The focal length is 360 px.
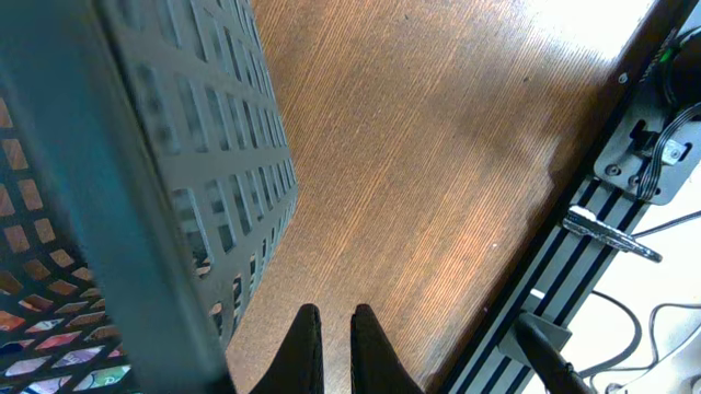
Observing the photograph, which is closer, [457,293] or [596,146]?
[596,146]

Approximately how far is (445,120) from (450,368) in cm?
24.5

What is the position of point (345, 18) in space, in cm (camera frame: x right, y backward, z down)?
(-0.5, -30.8, -15.6)

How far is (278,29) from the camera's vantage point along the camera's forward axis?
31.5 cm

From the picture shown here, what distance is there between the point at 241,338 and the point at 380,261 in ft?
0.560

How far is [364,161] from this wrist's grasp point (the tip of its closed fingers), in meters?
0.243

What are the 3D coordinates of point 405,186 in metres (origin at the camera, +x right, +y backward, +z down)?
(0.050, -0.329, -0.010)

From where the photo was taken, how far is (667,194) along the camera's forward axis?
0.283 m

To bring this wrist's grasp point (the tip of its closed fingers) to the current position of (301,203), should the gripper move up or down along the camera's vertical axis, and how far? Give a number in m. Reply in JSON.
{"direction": "up", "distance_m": 0.029}

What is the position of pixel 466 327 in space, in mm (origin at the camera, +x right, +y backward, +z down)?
(112, -348, 128)

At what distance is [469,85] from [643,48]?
0.468 feet

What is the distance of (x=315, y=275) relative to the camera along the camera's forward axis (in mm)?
353

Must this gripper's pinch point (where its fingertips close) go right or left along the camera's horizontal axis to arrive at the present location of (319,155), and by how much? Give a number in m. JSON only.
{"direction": "left", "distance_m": 0.029}

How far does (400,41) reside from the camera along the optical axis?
0.308m

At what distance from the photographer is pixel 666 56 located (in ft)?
0.874

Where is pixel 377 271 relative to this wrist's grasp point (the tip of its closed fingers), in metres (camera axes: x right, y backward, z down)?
(0.026, -0.251, 0.039)

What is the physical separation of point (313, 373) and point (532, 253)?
29.9 cm

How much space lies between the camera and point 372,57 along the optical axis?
312 millimetres

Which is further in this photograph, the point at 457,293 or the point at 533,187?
the point at 457,293

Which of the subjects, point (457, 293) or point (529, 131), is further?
point (457, 293)

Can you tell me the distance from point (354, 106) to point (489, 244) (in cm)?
17.8

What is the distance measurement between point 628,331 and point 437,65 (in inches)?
12.00

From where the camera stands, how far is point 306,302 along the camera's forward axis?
358 mm

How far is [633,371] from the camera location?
0.338 metres

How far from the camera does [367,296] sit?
0.352m
